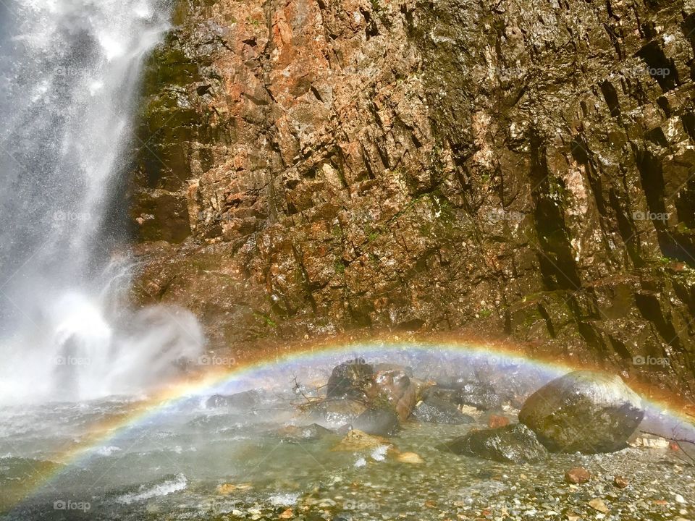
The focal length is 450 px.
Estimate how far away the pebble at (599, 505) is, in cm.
664.8
